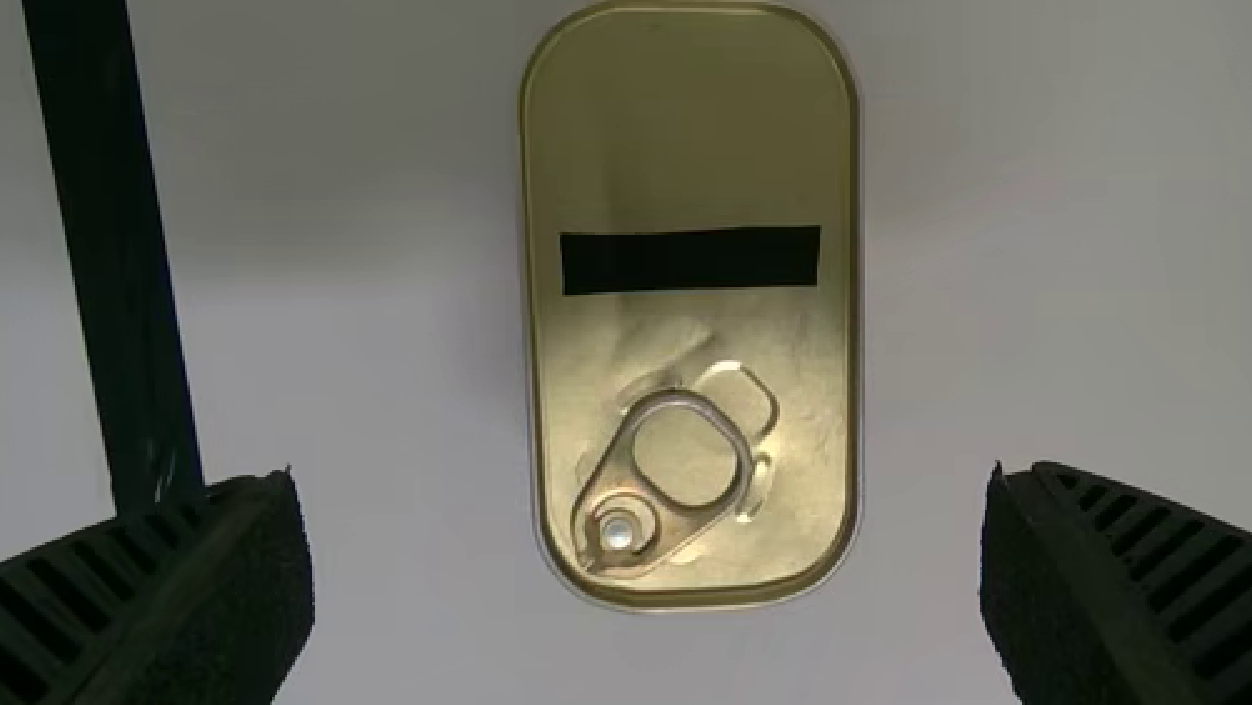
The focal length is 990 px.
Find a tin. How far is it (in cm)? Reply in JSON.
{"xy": [688, 163], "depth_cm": 16.2}
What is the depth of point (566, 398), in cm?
16.7
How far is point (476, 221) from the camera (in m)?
0.203
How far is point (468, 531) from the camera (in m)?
0.212
